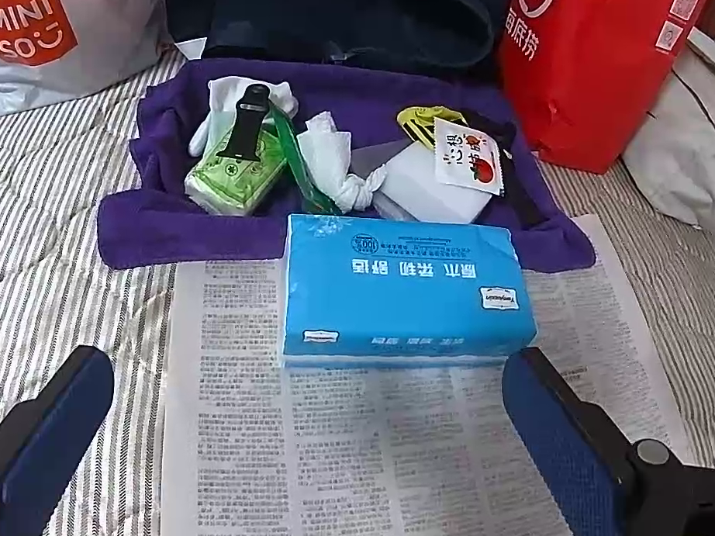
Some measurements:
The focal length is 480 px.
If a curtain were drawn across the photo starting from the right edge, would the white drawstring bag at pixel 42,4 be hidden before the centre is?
no
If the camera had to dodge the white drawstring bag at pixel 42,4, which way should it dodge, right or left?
right
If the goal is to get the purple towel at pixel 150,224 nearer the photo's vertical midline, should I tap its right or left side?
left
